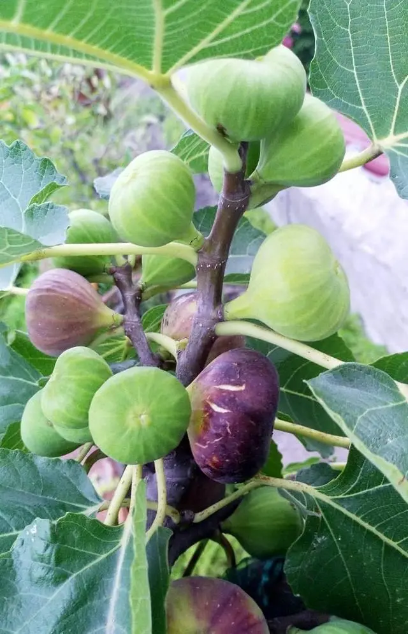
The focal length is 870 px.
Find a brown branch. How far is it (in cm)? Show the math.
Pixel: (132, 313)
Opposite edges: (120, 267), (148, 364)
Size in pixels = √((148 − 120)² + (364 − 267)²) = 101 px
Actual size ≈ 4.9 cm
Depth = focal length × actual size / size in pixels = 870 × 4.9 / 101 = 42.2 cm
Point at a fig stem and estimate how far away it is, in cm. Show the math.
Pixel: (107, 250)
Opposite edges: (0, 265), (193, 250)
Size in pixels = √((193 − 0)² + (265 − 250)²) = 194 px
Actual size ≈ 8.3 cm
Depth = focal length × actual size / size in pixels = 870 × 8.3 / 194 = 37.2 cm
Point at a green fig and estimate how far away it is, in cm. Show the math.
Pixel: (295, 286)
Opposite edges: (290, 224), (300, 340)
Size in pixels = √((300 − 290)² + (340 − 224)²) = 116 px
Actual size ≈ 4.7 cm
Depth = focal length × actual size / size in pixels = 870 × 4.7 / 116 = 35.2 cm
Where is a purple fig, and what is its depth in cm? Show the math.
Pixel: (233, 414)
Opposite edges: (222, 481), (243, 348)
Size in pixels = √((243 − 222)² + (481 − 348)²) = 135 px
Actual size ≈ 5.5 cm
Depth = focal length × actual size / size in pixels = 870 × 5.5 / 135 = 35.4 cm
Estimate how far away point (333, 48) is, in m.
0.378
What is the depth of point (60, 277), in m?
0.409
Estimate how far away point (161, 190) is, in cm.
34.3
